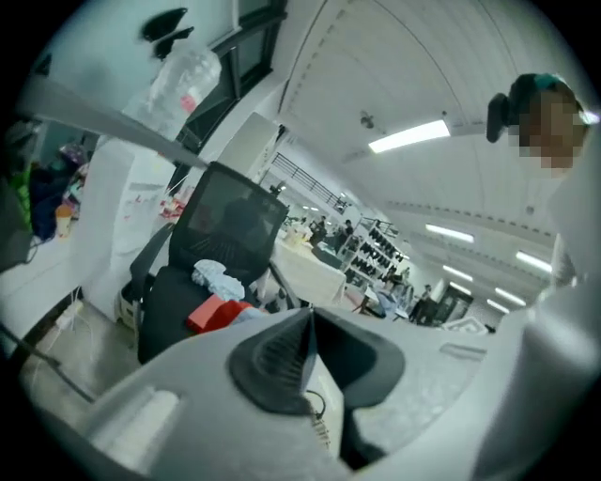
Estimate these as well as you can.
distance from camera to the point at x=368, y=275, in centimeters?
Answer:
362.5
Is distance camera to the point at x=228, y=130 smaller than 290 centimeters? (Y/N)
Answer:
Y
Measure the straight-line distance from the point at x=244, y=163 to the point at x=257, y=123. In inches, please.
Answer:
21.9
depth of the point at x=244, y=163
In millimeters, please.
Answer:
1501
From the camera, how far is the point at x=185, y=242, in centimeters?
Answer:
48.2
